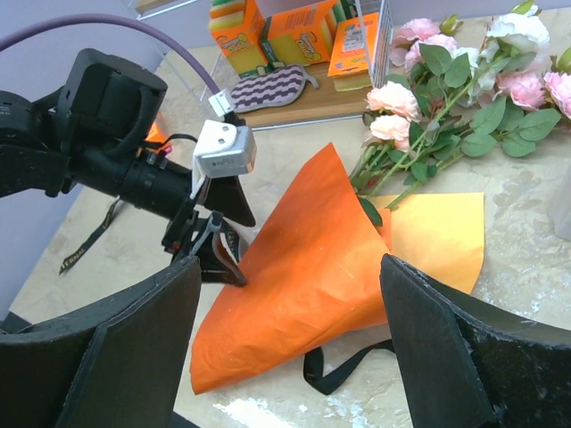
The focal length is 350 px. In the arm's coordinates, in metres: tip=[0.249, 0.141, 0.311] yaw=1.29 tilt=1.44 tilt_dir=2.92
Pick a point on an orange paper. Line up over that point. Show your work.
Orange paper: pixel (310, 267)
Going straight down, the gripper lands at: (397, 365)
Gap right in the image ≈ -0.054 m
Gap up in the image ≈ 0.076 m
Image right, in the arm's axes = (cos(yaw), sin(yaw)) = (cos(1.29), sin(1.29)) = (0.277, 0.961)
Image up, in the arm's axes = (-sin(yaw), cos(yaw)) = (-0.961, 0.277)
Move = gap right × image right + gap up × image up = -0.054 × (0.277, 0.961) + 0.076 × (-0.961, 0.277) = (-0.088, -0.031) m
New position = tip + move = (0.249, 0.141) + (-0.088, -0.031) = (0.161, 0.110) m
Distance to move = √((-0.088)² + (-0.031)²) = 0.093 m
Lined up to begin with (within 0.02 m)? 0.093 ≥ 0.02, so no
